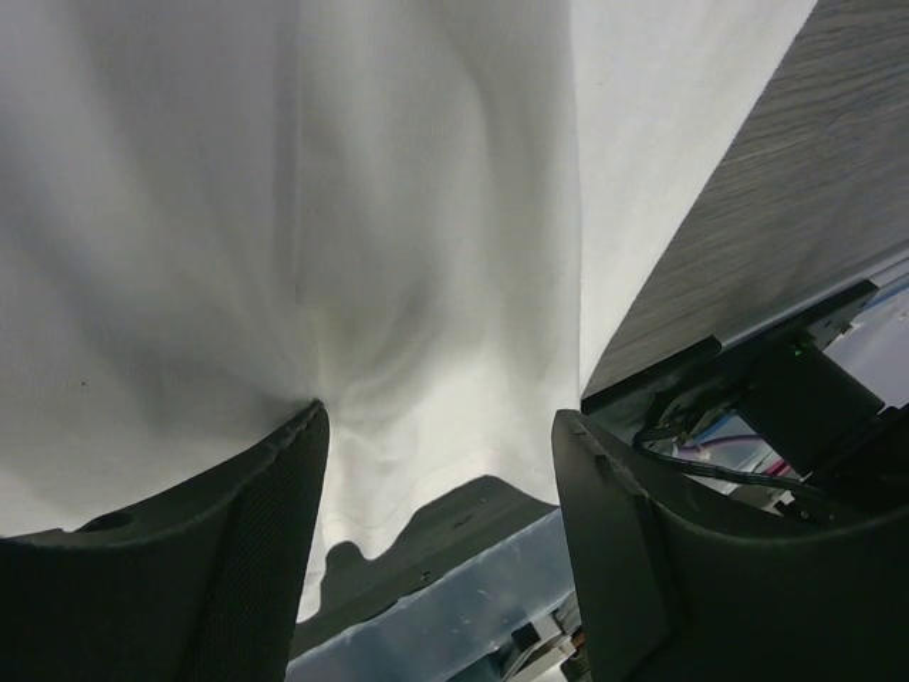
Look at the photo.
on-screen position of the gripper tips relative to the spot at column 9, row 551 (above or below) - Above
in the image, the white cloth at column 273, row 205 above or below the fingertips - Above
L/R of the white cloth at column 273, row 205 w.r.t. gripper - Left
